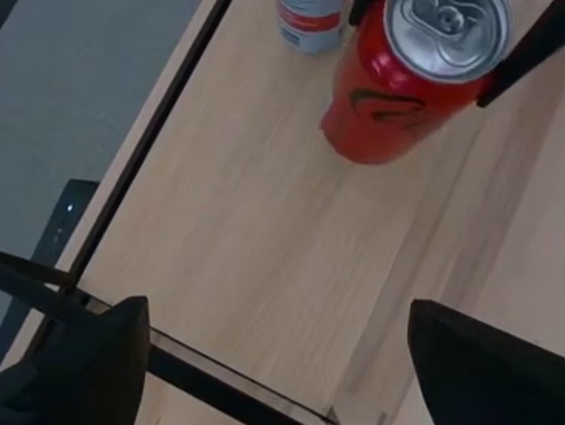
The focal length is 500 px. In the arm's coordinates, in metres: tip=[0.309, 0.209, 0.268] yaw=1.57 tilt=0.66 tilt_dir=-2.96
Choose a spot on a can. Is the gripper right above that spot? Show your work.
Can: pixel (426, 48)
Spot straight below the gripper: (312, 371)
Offset right in the picture: about 0.054 m
Offset up in the picture: about 0.122 m
Picture right, in the arm's axes = (cos(yaw), sin(yaw)) = (cos(1.57), sin(1.57)) = (0.001, 1.000)
Picture up, in the arm's axes = (-sin(yaw), cos(yaw)) = (-1.000, 0.001)
Move = offset right * picture right + offset up * picture up = 0.054 * (0.001, 1.000) + 0.122 * (-1.000, 0.001) = (-0.122, 0.054) m
New position = tip + move = (0.309, 0.209) + (-0.122, 0.054) = (0.187, 0.263) m
Distance to move = sqrt((-0.122)^2 + 0.054^2) = 0.133 m
Lined up (within 0.02 m)? 0.133 >= 0.02, so no
